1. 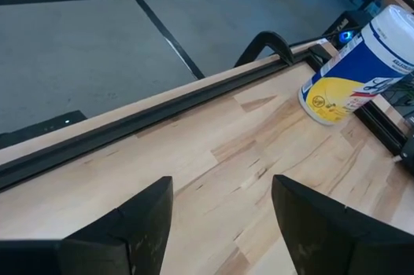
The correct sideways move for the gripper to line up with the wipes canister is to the right.
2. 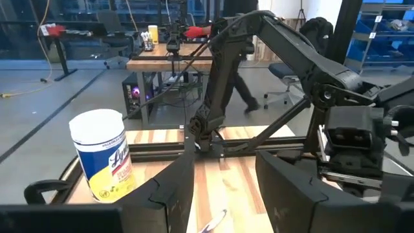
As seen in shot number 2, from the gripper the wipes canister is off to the left.
